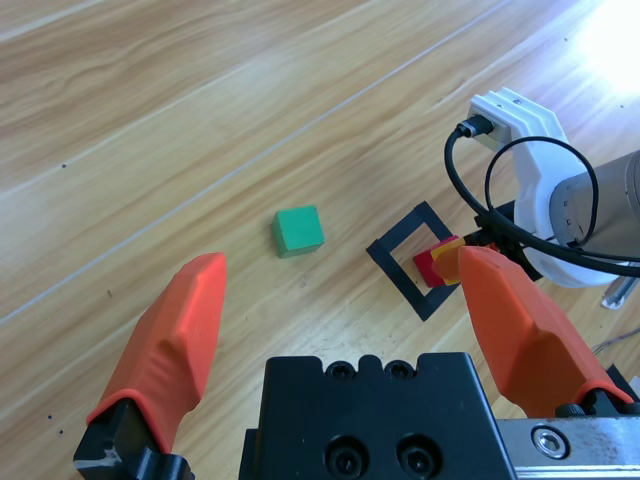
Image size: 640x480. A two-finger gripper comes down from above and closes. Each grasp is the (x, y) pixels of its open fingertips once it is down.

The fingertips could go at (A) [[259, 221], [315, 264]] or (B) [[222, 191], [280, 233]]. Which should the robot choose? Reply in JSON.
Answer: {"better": "A", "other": "finger_hits_object"}

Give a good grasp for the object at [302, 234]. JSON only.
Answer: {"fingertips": [[284, 196], [304, 276]]}

